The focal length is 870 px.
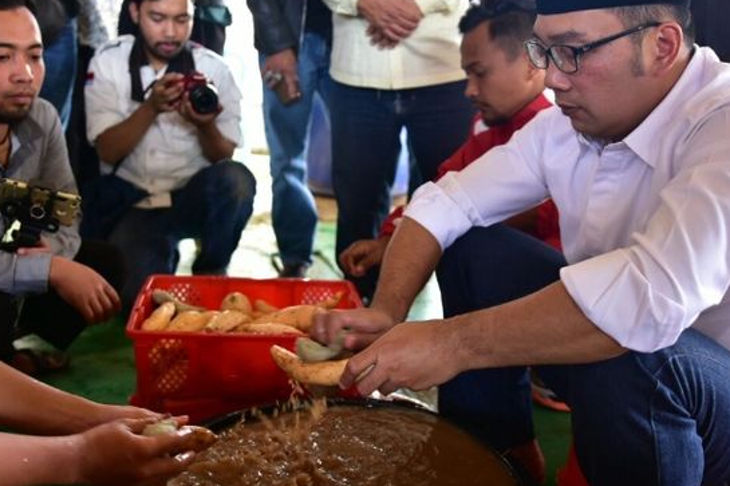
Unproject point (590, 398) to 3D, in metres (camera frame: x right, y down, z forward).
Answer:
(0.37, 0.25, 1.43)

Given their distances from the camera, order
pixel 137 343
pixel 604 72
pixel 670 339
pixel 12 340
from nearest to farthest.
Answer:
pixel 670 339 → pixel 604 72 → pixel 137 343 → pixel 12 340

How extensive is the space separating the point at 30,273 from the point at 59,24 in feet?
3.52

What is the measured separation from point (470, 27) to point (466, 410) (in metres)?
1.15

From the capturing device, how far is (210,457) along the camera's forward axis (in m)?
1.67

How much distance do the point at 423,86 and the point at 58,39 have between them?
4.23 feet

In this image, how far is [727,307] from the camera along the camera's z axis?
1572 mm

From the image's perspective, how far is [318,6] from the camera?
10.7 feet

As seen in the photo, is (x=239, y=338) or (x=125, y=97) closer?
(x=239, y=338)

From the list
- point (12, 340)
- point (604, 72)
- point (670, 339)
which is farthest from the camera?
point (12, 340)

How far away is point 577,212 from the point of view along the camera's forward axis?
6.26 feet

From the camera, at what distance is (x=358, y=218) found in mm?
3096

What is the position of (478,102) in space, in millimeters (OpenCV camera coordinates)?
(327, -405, 2495)

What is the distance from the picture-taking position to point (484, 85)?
2.47 metres

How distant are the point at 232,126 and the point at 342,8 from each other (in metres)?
0.60

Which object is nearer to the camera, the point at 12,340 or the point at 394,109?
the point at 12,340

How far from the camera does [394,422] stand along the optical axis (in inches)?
69.9

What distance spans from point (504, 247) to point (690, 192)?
56 centimetres

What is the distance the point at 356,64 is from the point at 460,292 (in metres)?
1.23

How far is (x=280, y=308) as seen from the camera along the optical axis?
2.48 metres

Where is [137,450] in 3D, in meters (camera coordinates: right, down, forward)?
(-0.36, 0.32, 1.37)

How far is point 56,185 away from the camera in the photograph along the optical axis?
2.65m

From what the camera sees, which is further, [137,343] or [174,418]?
[137,343]
